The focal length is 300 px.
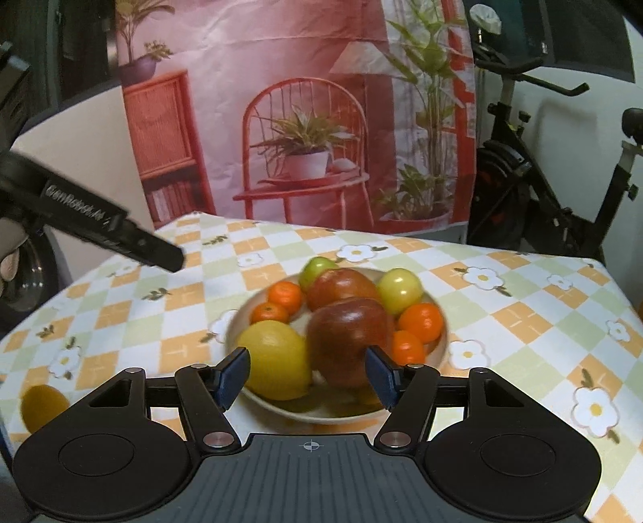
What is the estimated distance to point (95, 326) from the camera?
1.072 ft

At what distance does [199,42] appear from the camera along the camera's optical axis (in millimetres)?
616

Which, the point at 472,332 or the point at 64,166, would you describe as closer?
the point at 472,332

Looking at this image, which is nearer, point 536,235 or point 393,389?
point 393,389

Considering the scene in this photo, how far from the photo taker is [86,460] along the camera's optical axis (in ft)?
0.131

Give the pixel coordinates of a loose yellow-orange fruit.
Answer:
(42, 404)

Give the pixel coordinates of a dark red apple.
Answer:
(350, 342)

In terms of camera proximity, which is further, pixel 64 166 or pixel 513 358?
pixel 64 166

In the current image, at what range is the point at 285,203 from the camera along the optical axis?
3.120 feet

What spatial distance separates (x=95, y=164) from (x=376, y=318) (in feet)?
4.205

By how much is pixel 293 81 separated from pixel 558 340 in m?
0.898

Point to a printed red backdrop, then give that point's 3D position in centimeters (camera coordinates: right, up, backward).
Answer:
[306, 121], at (-0.7, 49.2, -83.1)

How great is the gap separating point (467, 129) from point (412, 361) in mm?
1141

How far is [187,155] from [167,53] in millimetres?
338

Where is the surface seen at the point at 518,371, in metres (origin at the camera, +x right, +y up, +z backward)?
(0.181, -0.078, -0.203)

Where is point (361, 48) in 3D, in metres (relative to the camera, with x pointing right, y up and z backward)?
(0.171, 0.747, -0.736)

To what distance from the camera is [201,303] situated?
1.156 feet

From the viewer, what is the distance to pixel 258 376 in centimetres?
19.5

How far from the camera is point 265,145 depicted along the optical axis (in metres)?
0.839

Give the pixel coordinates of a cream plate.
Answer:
(235, 324)

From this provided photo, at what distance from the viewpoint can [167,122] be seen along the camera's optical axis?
2.350ft

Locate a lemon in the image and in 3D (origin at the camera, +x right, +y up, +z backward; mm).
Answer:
(277, 364), at (-20, -55, -194)
